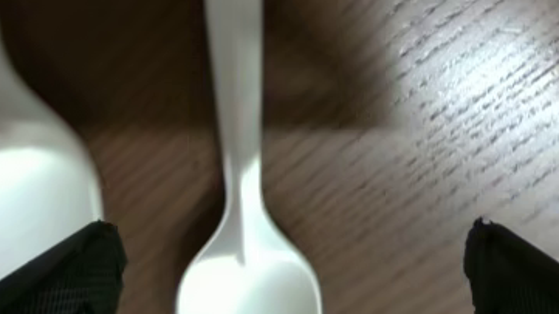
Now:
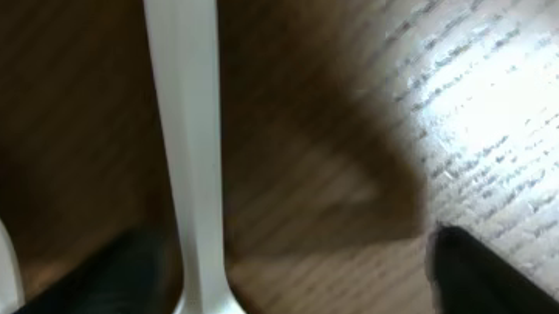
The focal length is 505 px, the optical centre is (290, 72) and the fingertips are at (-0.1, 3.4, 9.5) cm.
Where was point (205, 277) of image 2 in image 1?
[244, 199]
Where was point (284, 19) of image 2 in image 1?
out of view
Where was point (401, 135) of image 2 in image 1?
[405, 83]
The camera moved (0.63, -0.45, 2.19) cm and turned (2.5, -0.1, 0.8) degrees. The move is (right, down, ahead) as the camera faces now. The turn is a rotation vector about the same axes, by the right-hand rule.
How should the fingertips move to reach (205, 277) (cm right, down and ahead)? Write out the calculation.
In image 1: (244, 199)
Lens distortion: small
Corrected for the turn = (244, 199) rotated by (-2.5, 0.1, -0.8) degrees = (246, 223)
Parallax in y = 223 − 277 = -54 px
Pixels from centre = 223 − 72 = 151 px
Depth = (focal length × move down − pixels from centre × move ahead) / parallax = (505 × (-0.45) − 151 × 2.19) / (-54) = (-227.25 − 330.69) / (-54) = -557.94 / (-54) = 10.3 cm
Right of the camera = (x − centre x) × depth / focal length = (205 − 290) × 10.3 / 505 = -1.7 cm
Down from the camera = (y − centre y) × depth / focal length = (277 − 72) × 10.3 / 505 = 4.2 cm
Offset = (right, down, depth) − fingertips = (-1.7, 4.2, 10.3) − (-0.1, 3.4, 9.5) = (-1.6, 0.8, 0.8) cm
Would closing now pinch that exact spot? maybe
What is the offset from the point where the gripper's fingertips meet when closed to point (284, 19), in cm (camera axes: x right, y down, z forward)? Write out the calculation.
In image 1: out of view, so can't triangulate
Depth ≈ 8.7 cm
Right of the camera = (x − centre x) × depth / focal length = (284 − 290) × 8.7 / 505 = -0.1 cm
Down from the camera = (y − centre y) × depth / focal length = (19 − 72) × 8.7 / 505 = -0.9 cm
Offset = (right, down, depth) − fingertips = (-0.1, -0.9, 8.7) − (-0.1, 3.4, 9.5) = (0.0, -4.3, -0.8) cm
Would closing now pinch that exact spot? no
